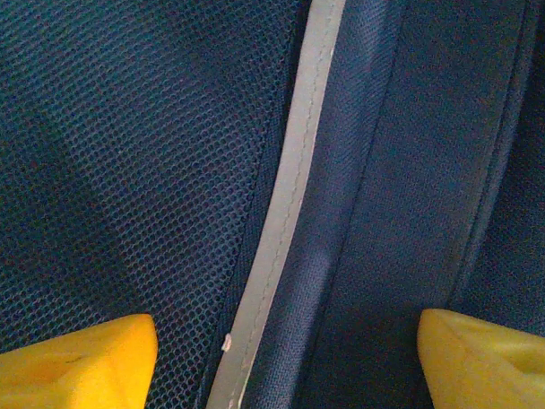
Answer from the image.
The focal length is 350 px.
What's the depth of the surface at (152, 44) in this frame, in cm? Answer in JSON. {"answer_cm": 11.2}
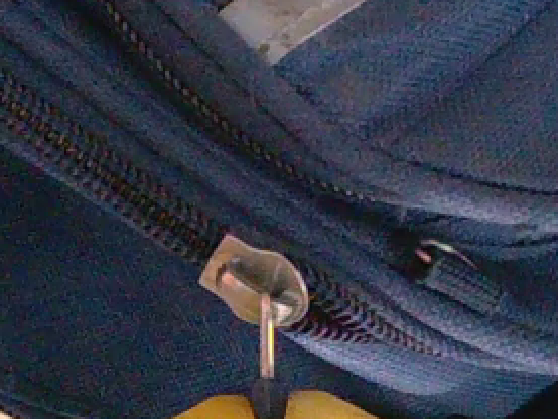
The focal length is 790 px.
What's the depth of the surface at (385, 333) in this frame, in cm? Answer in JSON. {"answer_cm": 10.8}
